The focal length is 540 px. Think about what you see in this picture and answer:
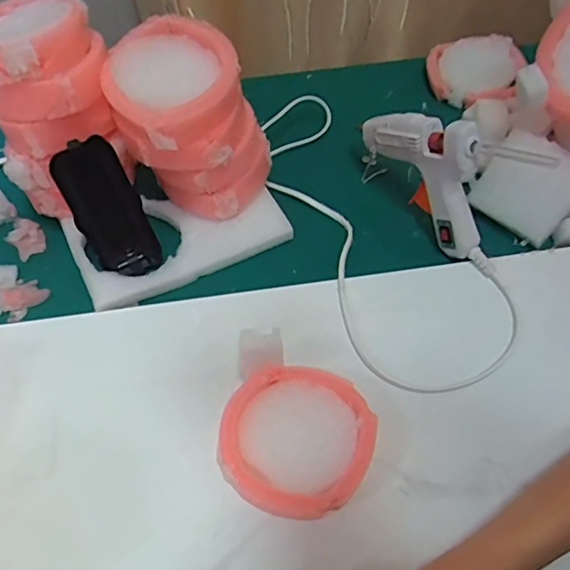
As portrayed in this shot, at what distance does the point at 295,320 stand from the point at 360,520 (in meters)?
0.16

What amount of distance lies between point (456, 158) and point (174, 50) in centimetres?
22.3

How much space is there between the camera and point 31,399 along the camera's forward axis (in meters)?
0.38

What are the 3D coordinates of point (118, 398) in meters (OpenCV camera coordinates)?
(-0.122, 0.083, 0.383)

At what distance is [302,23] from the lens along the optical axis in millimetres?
721

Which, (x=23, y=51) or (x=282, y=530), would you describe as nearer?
(x=282, y=530)

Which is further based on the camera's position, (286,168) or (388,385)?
(286,168)

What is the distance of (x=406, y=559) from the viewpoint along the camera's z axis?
321 mm

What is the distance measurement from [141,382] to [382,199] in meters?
0.29

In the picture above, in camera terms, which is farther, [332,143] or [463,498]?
[332,143]

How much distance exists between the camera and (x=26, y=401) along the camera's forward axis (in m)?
0.38

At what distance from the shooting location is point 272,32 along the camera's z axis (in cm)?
71.4

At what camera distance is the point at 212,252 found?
467 mm

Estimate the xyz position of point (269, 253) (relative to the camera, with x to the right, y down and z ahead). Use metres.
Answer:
(-0.014, -0.026, 0.478)

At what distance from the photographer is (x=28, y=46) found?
37.7 cm

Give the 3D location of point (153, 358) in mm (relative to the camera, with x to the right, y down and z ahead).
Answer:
(-100, 57, 401)

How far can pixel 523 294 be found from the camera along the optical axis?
43.8cm

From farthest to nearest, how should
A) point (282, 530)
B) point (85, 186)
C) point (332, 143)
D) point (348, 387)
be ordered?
point (332, 143)
point (85, 186)
point (348, 387)
point (282, 530)

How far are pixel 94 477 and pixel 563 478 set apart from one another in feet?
0.95

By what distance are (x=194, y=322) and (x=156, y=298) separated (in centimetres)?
4.6

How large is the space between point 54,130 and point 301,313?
0.23m

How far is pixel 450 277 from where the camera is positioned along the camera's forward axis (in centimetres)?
44.9

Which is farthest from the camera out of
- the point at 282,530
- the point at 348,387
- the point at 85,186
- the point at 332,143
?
the point at 332,143
